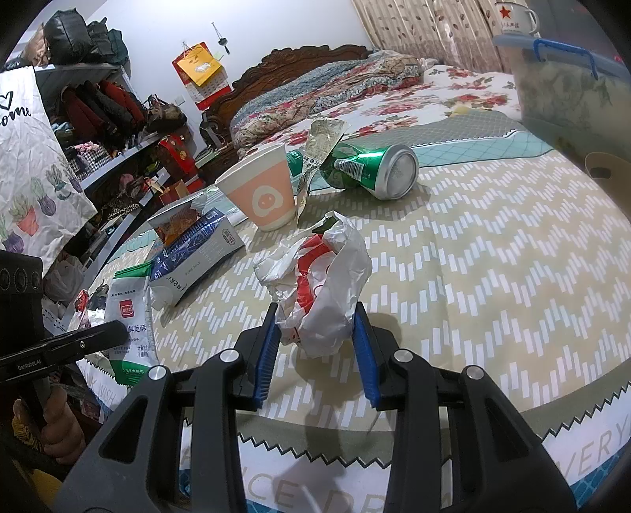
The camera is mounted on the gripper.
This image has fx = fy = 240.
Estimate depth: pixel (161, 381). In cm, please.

roughly 5.9 centimetres

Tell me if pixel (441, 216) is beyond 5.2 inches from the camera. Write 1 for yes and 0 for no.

1

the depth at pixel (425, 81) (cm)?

roughly 106.9 centimetres

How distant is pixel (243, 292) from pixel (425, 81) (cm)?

roughly 154.3 centimetres

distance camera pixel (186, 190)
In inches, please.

roughly 66.0 inches

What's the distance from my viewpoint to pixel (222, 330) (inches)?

roughly 7.8 inches

